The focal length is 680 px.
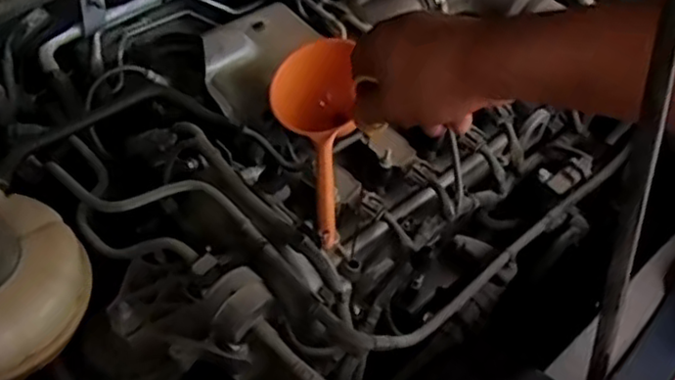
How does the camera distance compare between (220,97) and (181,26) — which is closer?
(220,97)

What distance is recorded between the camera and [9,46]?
75.9 cm

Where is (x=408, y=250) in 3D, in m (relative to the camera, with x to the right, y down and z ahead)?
(0.067, 0.057, 0.647)

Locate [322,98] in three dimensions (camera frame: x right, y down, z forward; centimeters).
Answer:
(-1.6, -9.7, 72.0)

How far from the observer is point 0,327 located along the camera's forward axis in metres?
0.50

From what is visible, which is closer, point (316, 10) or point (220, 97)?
point (220, 97)

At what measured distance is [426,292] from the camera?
27.30 inches

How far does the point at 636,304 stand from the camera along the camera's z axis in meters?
0.61

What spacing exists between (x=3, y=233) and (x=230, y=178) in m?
0.19

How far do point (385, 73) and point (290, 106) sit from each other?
0.26 meters

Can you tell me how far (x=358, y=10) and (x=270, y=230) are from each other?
1.119 ft

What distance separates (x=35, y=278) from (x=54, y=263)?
0.062 ft

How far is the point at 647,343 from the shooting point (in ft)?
1.81

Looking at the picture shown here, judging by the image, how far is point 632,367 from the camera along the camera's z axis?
1.742ft

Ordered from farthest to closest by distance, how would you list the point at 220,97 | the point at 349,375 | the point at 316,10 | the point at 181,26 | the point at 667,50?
the point at 181,26, the point at 316,10, the point at 220,97, the point at 349,375, the point at 667,50

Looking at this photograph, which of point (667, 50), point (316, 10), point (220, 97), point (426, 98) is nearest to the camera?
point (667, 50)

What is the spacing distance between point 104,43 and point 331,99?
421 mm

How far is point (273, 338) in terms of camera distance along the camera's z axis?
0.55 metres

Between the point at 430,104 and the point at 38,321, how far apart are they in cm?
33.8

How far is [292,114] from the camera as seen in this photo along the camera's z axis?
0.67 m

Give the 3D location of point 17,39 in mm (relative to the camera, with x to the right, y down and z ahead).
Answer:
(-360, -169, 765)

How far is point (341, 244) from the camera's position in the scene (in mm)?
655

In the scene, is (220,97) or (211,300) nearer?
(211,300)
